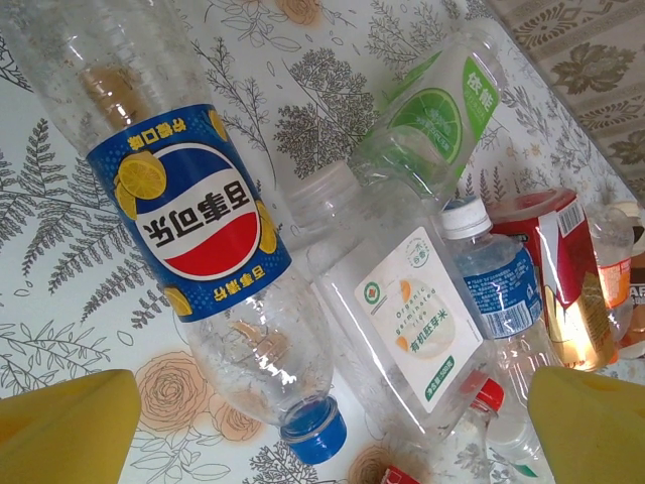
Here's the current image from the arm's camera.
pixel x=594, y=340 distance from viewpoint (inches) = 12
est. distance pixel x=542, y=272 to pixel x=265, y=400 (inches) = 9
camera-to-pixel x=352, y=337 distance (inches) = 8
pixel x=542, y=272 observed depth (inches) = 11
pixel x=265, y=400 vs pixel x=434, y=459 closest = pixel x=265, y=400
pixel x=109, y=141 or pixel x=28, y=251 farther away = pixel x=28, y=251
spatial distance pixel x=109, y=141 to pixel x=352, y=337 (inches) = 5
